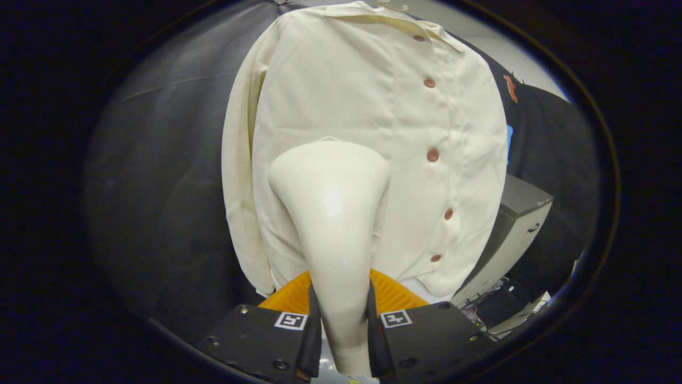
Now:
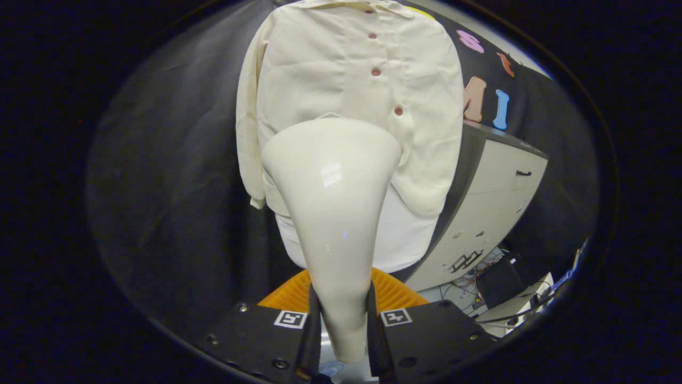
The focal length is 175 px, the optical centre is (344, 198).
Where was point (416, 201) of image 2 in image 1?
[443, 290]
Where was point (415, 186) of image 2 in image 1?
[445, 278]
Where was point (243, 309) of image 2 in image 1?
on the gripper
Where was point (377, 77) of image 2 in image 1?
[434, 162]
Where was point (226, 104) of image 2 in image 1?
[210, 162]
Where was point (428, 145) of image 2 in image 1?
[466, 238]
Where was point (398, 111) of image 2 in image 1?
[449, 209]
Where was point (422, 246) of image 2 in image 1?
hidden
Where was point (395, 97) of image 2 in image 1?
[449, 192]
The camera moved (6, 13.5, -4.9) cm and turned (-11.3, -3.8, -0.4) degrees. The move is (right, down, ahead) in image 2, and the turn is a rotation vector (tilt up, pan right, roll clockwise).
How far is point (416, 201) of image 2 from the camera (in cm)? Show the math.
Same point in image 1: (443, 290)
Lens distortion: too large to triangulate
Depth ≈ 30.6 cm
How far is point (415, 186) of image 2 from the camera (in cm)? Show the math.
Same point in image 1: (445, 278)
Lens distortion: too large to triangulate
Depth ≈ 29.6 cm
